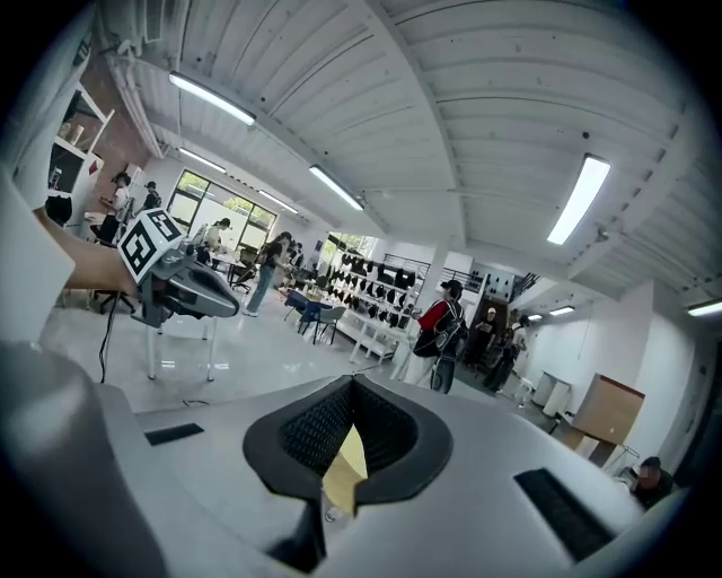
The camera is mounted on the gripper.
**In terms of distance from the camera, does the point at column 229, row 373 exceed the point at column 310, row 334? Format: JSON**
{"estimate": false}

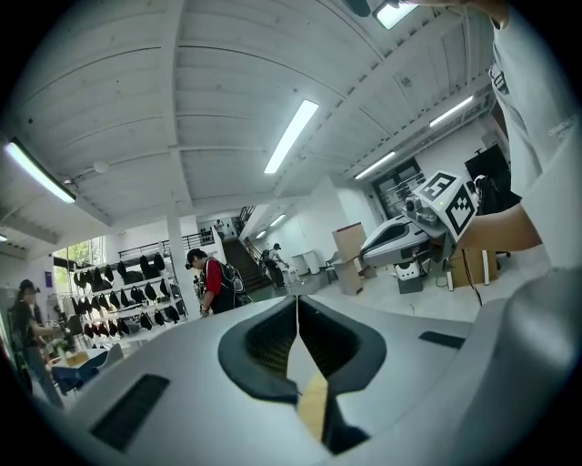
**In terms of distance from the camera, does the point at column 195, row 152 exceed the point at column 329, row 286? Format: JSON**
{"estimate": false}

